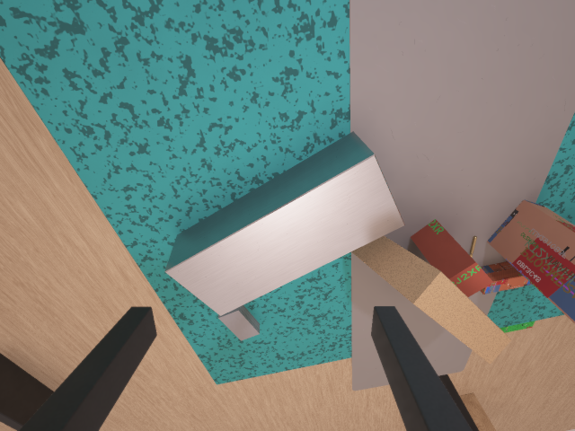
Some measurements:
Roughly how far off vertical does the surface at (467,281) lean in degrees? 90
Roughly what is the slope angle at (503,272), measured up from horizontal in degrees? 90
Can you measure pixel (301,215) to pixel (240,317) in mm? 191
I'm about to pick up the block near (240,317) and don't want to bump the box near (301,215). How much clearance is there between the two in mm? 44
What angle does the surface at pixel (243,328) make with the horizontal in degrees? 0
